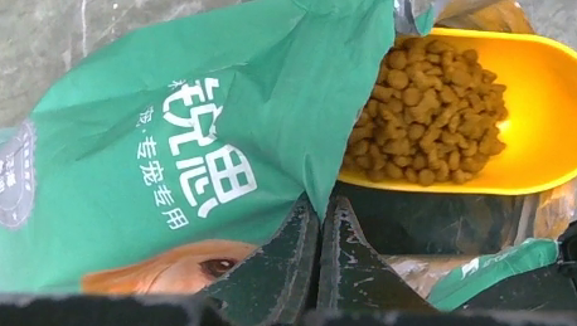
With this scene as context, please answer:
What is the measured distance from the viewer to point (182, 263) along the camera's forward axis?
0.171 metres

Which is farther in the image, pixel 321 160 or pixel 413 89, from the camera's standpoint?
pixel 413 89

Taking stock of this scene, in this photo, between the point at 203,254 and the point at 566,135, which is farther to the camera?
the point at 566,135

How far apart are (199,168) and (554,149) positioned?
5.22 inches

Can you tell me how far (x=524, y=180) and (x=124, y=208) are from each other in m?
0.137

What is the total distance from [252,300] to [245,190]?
77 millimetres

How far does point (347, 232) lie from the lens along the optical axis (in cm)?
11.3

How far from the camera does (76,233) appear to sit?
176 mm

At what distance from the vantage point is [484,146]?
19.4 centimetres

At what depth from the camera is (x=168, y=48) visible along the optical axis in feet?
0.571

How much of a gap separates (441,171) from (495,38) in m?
0.051

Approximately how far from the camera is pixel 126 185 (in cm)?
16.9

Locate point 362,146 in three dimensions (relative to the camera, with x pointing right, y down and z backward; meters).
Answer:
(0.026, -0.006, -0.190)

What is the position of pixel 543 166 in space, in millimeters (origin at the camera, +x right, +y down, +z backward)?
(97, 2, -197)

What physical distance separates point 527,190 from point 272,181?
9.5cm

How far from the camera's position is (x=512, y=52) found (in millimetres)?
190

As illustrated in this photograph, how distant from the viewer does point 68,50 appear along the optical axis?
0.448 metres

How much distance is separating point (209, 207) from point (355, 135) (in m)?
0.058

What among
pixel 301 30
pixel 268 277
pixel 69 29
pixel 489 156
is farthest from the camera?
pixel 69 29

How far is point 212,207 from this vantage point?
160 mm

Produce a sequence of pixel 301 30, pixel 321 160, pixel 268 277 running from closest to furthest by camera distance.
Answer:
pixel 268 277 < pixel 321 160 < pixel 301 30

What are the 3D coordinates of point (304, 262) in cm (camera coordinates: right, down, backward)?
(0.3, 1.8, -9.8)

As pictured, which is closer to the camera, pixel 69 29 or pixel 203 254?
pixel 203 254
